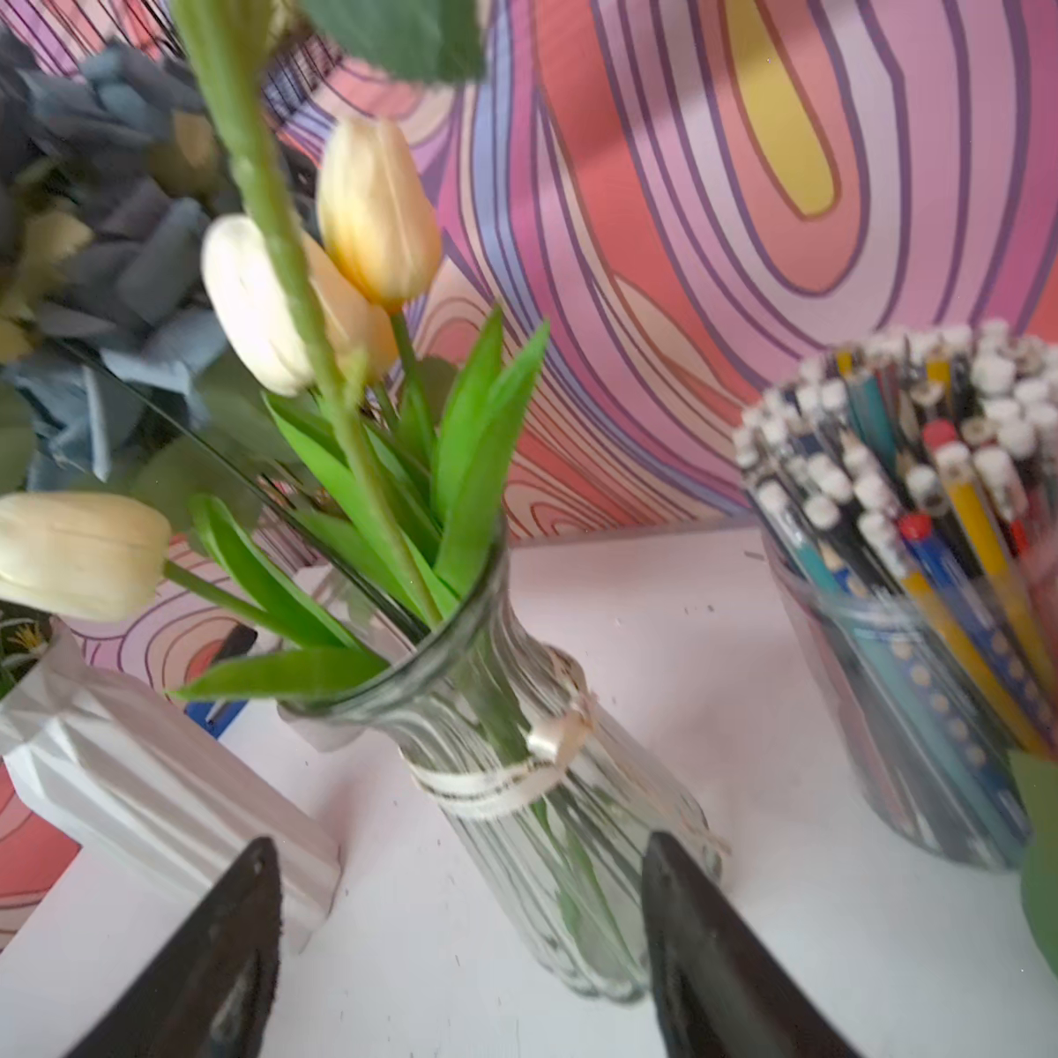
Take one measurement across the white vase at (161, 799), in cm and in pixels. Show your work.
Physical size ≈ 23.8 cm
Edge pixels: (10, 691), (325, 916)
Size in pixels = √((325 − 10)² + (916 − 691)²) = 387 px
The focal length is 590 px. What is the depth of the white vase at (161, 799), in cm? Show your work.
Distance from the camera = focal length × physical size ÷ size in pixels = 590 × 23.8 ÷ 387 = 36.3 cm
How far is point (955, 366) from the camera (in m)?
0.169
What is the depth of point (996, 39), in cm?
26.3
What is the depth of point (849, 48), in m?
0.288
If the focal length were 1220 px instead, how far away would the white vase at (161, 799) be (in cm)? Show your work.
Distance from the camera = focal length × physical size ÷ size in pixels = 1220 × 23.8 ÷ 387 = 75.0 cm
